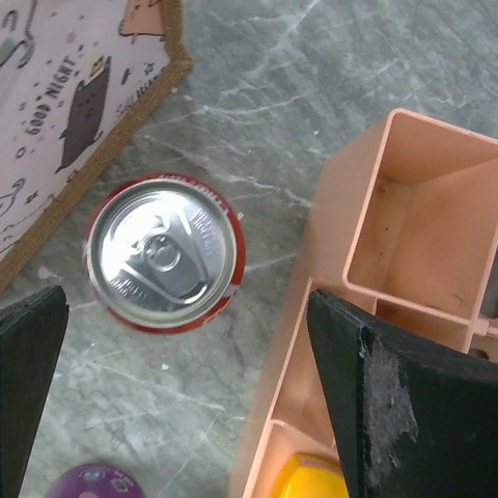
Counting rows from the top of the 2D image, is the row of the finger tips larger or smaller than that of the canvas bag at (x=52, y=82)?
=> larger
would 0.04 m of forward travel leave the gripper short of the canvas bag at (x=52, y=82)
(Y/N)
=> Y
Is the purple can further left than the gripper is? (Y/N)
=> Y
